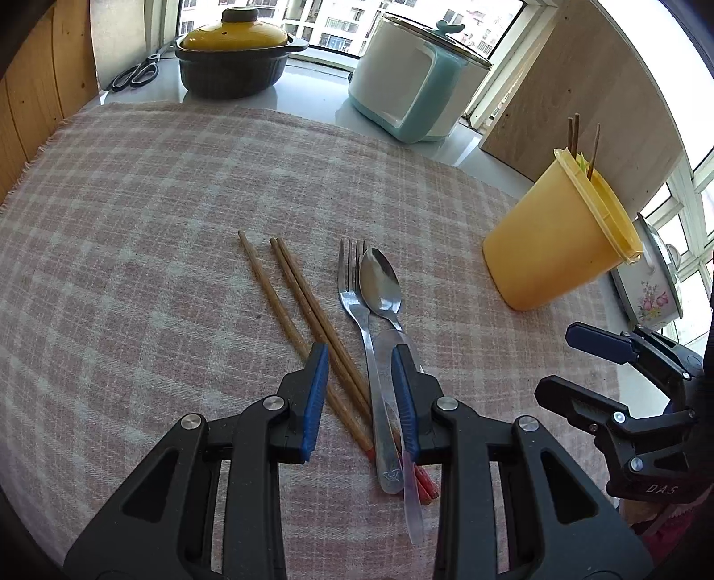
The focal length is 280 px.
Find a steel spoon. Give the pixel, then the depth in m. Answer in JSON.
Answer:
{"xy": [382, 286], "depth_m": 0.200}

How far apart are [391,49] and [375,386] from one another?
35.1cm

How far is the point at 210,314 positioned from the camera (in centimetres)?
16.0

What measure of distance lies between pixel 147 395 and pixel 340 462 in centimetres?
12.8

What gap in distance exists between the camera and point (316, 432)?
76 millimetres

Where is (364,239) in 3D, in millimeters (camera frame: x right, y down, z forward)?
(6, -35, 228)

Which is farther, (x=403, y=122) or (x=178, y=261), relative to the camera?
(x=403, y=122)

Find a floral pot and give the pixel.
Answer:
[652, 286]

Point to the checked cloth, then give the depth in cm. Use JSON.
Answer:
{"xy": [155, 223], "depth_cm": 17.1}

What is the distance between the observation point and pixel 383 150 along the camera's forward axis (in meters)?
0.300

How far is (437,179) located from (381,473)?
1.005 feet

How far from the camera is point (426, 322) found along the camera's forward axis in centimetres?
21.1

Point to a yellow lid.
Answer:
[234, 35]

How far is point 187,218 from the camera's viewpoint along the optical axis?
18.2 centimetres

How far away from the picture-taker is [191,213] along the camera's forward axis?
18.5 centimetres

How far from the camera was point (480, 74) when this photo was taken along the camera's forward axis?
0.248 meters

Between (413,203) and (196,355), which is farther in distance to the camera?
(413,203)

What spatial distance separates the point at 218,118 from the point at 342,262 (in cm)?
22.8

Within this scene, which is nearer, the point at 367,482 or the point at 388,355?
the point at 367,482

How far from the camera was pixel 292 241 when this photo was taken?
20.5 cm

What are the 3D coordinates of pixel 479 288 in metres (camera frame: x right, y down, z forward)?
(0.117, 0.006, 0.248)

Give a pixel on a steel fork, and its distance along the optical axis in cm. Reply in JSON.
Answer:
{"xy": [352, 290], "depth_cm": 20.1}
